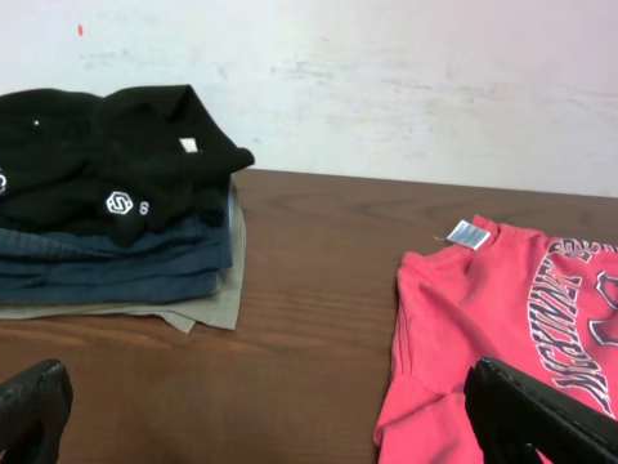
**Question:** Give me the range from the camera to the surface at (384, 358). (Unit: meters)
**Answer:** approximately 0.335 metres

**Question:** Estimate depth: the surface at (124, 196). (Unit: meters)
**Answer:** approximately 0.305 metres

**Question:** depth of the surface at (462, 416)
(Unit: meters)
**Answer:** approximately 0.283 metres

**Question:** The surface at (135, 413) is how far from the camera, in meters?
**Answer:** approximately 0.258 metres

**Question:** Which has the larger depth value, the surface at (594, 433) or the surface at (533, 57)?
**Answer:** the surface at (533, 57)

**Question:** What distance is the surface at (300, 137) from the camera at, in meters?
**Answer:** approximately 0.595 metres

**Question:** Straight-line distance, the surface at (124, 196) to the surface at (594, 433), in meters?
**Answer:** approximately 0.305 metres

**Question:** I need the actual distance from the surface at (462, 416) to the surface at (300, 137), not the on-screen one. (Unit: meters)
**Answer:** approximately 0.419 metres

